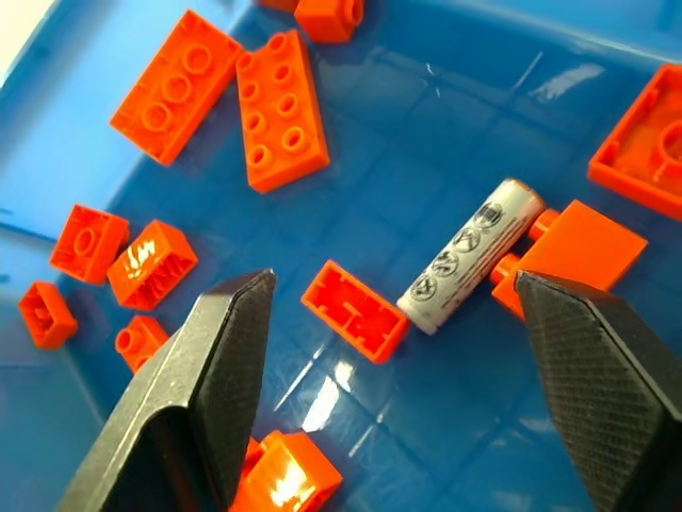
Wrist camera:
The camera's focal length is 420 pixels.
the battery width, estimated (m) = 0.014
depth of the battery (m) = 0.121
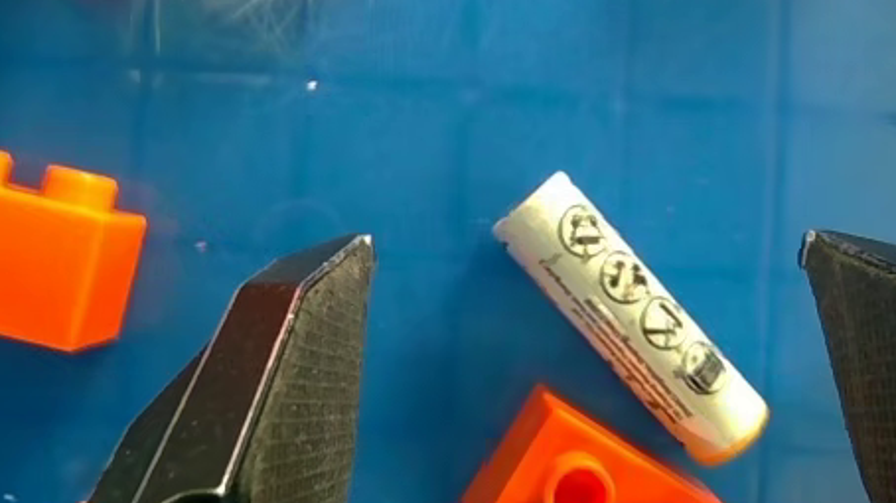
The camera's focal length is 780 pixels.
the slim white battery width, estimated (m) = 0.015
depth of the slim white battery (m) = 0.120
